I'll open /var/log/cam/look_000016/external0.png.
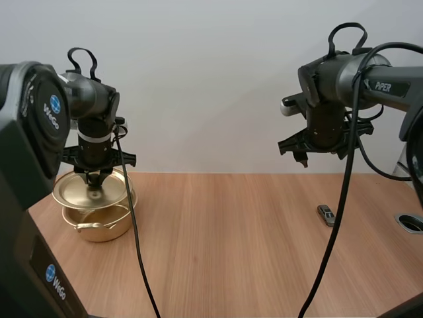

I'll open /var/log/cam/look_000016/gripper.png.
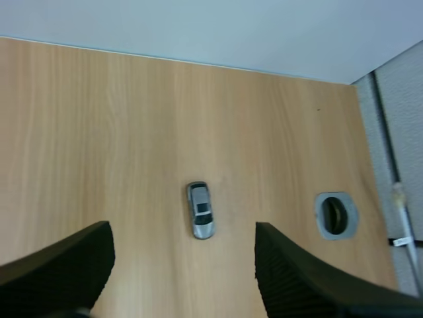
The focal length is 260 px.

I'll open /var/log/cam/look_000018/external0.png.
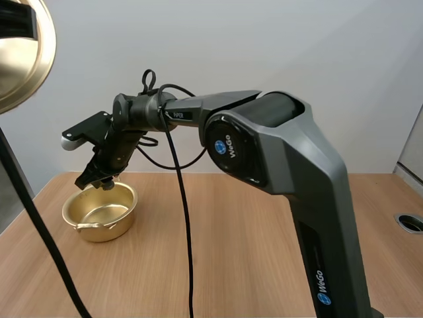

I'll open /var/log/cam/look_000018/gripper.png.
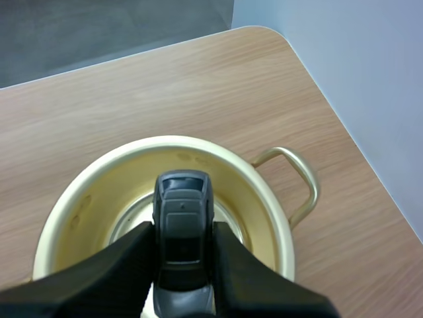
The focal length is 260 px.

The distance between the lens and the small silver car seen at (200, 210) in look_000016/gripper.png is 29.6 cm.
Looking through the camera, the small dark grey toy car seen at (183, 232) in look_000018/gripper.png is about 10.6 cm away.
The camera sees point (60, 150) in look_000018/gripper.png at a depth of 26.4 cm.
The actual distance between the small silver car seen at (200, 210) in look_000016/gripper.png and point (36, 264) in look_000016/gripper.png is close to 22.9 cm.
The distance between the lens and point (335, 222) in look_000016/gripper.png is 37.9 cm.
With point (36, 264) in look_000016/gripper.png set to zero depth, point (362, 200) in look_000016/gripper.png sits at 33.6 cm.
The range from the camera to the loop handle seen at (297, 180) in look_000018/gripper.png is 26.6 cm.
